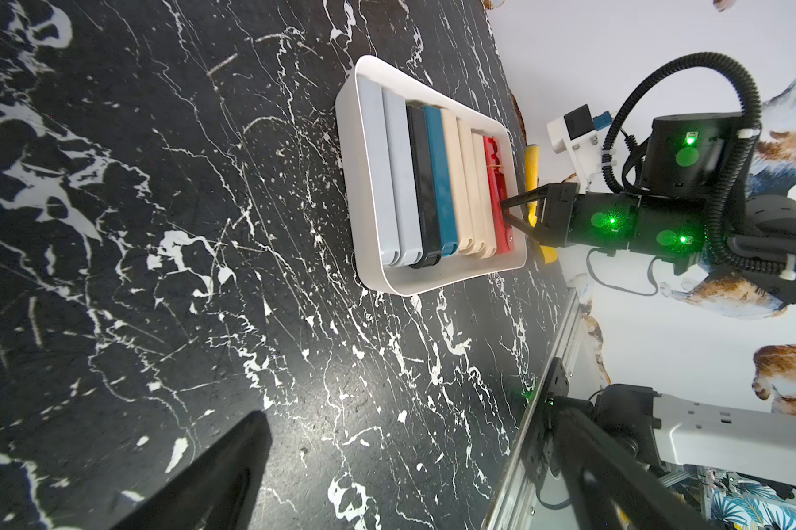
what in-plane offset gets the end effector aligned with the storage box seen at (353, 205) in the wrist cam view
Use a full sentence. Answer: The horizontal and vertical correction to target the storage box seen at (353, 205) is 2.0 inches to the left and 0.6 inches up.
Along the gripper's forward direction, how far do the fingertips have left to the storage box seen at (353, 205)? Use a full sentence. Answer: Ignoring sideways offset, the storage box seen at (353, 205) is ahead of the fingertips along the gripper's axis by 6.9 inches.
